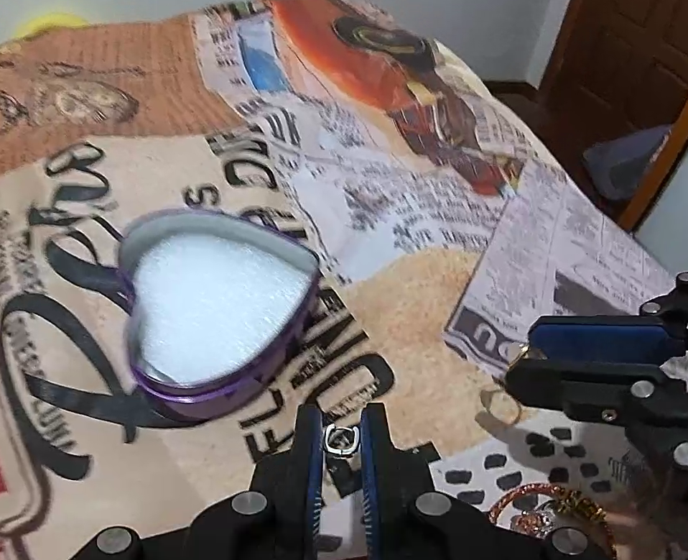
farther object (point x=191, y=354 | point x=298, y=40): point x=298, y=40
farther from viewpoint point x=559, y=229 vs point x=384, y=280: point x=559, y=229
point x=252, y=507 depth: 7.5 cm
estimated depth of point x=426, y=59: 59.2 cm
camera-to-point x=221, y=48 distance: 57.1 cm
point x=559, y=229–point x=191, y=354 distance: 30.7 cm
